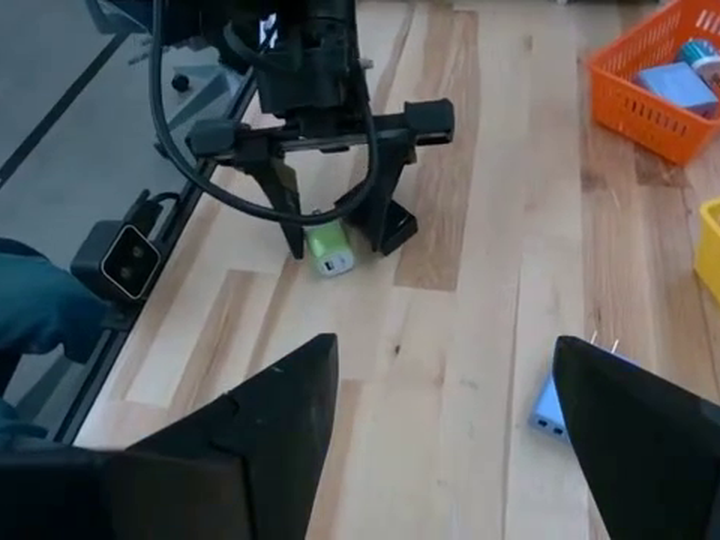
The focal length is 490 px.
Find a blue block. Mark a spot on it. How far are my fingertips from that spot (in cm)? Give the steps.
Where the fingertips would meet: pixel (448, 355), depth: about 10.9 cm
Blue block: pixel (672, 81), depth: about 40.1 cm
Ahead = object depth - fingertip depth = 40.1 - 10.9 = 29.2 cm
Right of the fingertips: about 21.5 cm
Down from the fingertips: about -17.7 cm
Distance = sqrt(ahead^2 + right^2 + down^2) = sqrt(29.2^2 + 21.5^2 + (-17.7)^2) = 40.4 cm
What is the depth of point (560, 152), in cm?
41.2
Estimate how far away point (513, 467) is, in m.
0.278
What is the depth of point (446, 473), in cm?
28.0
